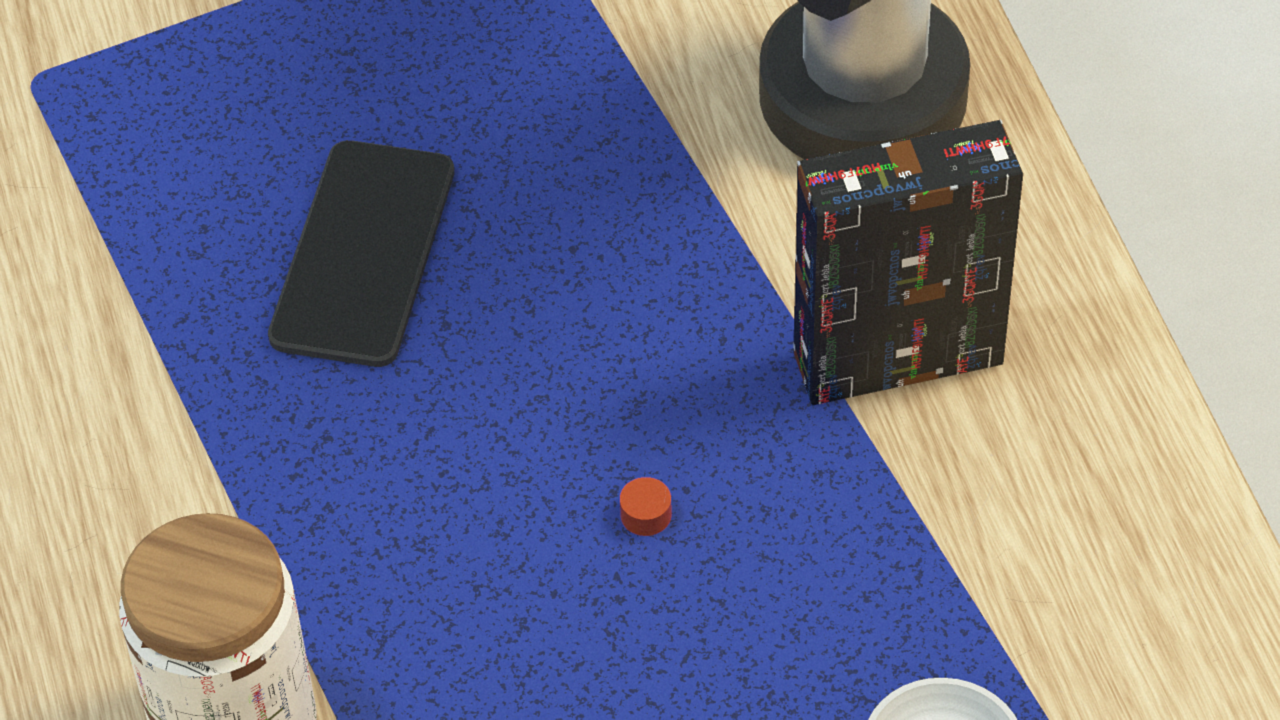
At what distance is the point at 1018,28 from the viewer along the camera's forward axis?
2.732m

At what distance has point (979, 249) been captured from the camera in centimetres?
165.3

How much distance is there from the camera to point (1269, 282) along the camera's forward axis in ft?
8.432

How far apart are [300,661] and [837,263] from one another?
323 mm

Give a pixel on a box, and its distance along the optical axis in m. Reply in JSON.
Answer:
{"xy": [904, 260], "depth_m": 1.645}

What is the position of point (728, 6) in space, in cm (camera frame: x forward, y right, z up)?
(189.3, 5.0, 19.9)

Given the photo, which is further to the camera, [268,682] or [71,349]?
[71,349]

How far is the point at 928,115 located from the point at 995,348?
0.147 metres

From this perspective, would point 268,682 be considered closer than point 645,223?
Yes

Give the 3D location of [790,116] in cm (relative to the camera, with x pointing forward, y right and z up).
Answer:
(180.2, 8.0, 13.0)

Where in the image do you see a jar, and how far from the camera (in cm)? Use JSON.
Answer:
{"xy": [214, 624], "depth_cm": 150.0}

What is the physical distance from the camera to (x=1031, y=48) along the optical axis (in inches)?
107.05

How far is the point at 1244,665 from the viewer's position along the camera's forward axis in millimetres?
1627

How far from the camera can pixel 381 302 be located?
1761 mm

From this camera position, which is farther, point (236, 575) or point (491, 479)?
point (491, 479)

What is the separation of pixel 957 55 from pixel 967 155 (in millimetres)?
211

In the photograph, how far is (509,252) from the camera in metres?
1.789

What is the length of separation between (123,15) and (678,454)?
0.438m

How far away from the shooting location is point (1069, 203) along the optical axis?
1.802 m
